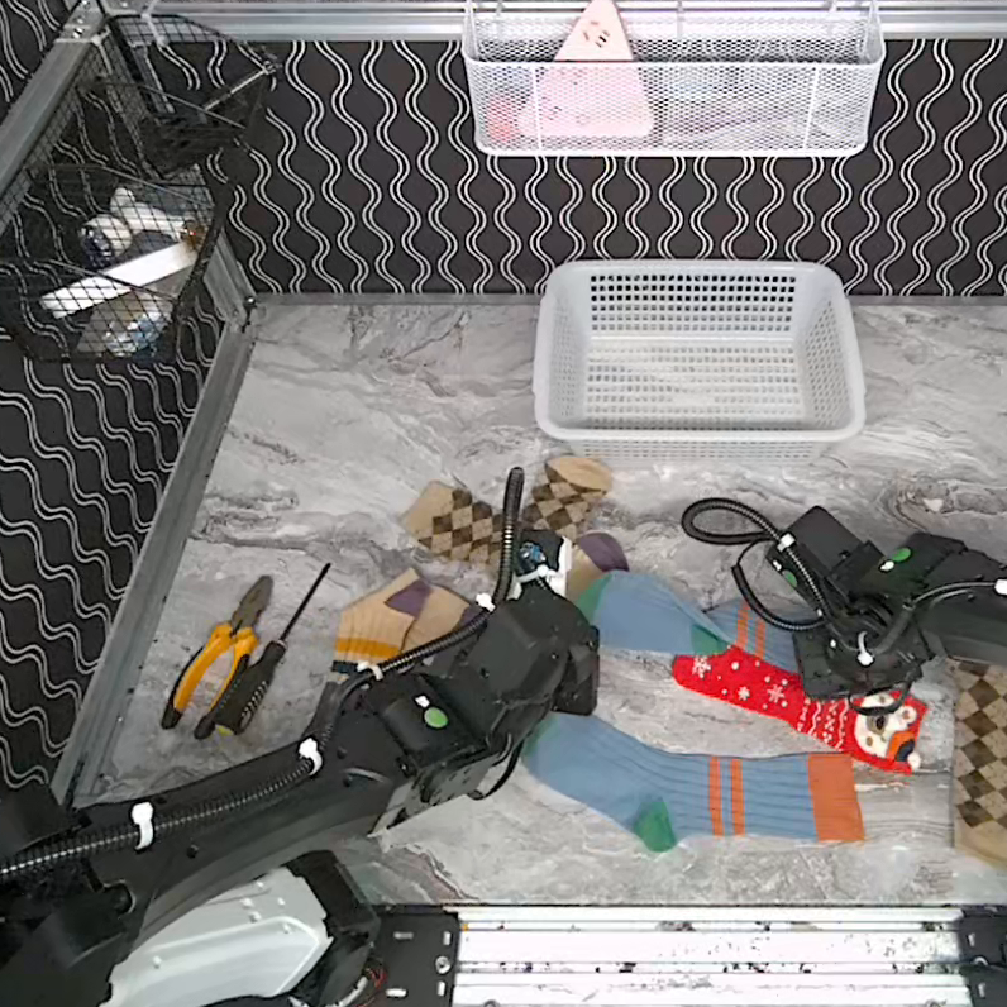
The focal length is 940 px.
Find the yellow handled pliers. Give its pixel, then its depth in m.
(206, 679), 0.910 m
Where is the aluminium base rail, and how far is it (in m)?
(440, 977), 0.747 m
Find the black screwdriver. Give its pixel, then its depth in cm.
(246, 696), 87.8 cm
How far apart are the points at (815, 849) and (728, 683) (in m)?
0.164
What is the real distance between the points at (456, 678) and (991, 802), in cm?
50.4
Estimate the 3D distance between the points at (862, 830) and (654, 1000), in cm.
22.1
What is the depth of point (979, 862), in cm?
81.2
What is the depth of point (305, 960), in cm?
62.2
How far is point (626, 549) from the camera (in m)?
1.001
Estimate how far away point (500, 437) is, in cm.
109.5
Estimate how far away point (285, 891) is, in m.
0.637
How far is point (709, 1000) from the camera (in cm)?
75.2
